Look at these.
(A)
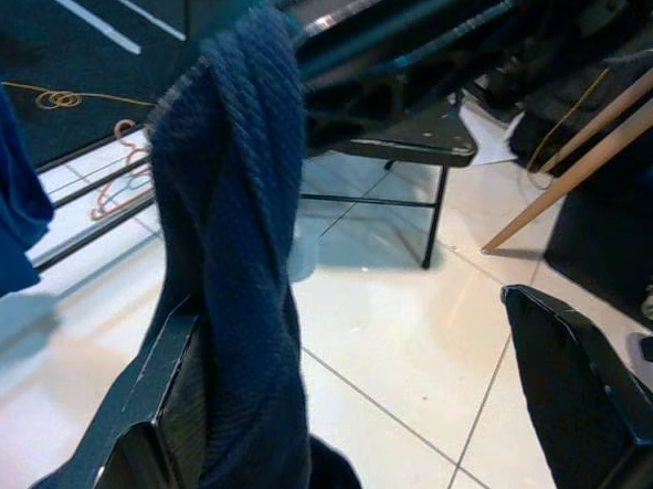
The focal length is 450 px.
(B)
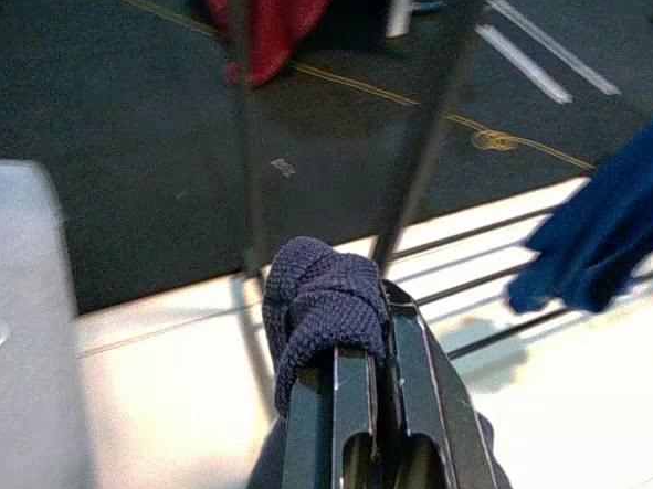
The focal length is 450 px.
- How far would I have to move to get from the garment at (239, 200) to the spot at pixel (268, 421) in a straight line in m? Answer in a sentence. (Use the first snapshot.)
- Between the garment at (239, 200) and the spot at pixel (268, 421), the distance is 0.046 m.
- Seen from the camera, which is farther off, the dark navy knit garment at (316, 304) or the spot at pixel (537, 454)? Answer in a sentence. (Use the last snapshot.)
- Out of the dark navy knit garment at (316, 304) and the spot at pixel (537, 454), the one further from the camera is the spot at pixel (537, 454).
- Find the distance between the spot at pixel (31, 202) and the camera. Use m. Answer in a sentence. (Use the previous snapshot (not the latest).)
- The camera is separated from the spot at pixel (31, 202) by 0.691 m.
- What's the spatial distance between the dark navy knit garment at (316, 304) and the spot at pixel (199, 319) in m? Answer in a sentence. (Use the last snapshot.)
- In the real scene, the dark navy knit garment at (316, 304) and the spot at pixel (199, 319) are separated by 0.846 m, point to point.
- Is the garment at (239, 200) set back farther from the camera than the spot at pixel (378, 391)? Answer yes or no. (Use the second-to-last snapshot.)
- No.
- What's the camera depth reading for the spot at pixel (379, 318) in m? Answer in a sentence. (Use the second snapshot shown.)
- The camera is separated from the spot at pixel (379, 318) by 0.081 m.
